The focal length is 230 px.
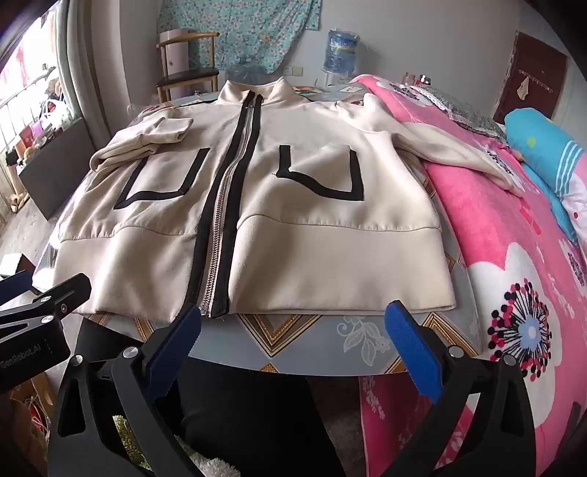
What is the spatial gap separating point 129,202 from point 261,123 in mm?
278

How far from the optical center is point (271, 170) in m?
0.281

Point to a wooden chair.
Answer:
(187, 69)

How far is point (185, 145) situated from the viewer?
322 millimetres

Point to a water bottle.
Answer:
(341, 51)

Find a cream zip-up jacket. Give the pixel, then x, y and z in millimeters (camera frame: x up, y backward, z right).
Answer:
(256, 205), at (36, -214, -33)

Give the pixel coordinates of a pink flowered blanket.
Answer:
[514, 239]

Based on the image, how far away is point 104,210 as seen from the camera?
0.724 feet

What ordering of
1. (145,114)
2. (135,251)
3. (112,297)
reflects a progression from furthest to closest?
(145,114) → (135,251) → (112,297)

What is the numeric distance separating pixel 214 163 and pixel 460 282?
13.61 inches

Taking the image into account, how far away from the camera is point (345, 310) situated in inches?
7.10

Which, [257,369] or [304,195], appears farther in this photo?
[304,195]

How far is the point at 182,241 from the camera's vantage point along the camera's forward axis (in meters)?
0.201

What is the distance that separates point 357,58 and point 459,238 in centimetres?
201.6

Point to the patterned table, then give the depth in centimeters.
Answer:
[330,334], 17.1 centimeters

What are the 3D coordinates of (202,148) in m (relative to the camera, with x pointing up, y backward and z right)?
(0.151, -0.319, -0.140)

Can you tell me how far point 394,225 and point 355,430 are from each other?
674 millimetres

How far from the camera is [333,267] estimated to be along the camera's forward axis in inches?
7.85

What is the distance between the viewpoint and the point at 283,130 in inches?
14.45

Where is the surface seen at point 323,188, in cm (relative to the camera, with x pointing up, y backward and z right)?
(6.5, -26.5, 3.9)

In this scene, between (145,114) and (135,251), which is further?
(145,114)

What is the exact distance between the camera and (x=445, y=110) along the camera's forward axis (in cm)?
55.0
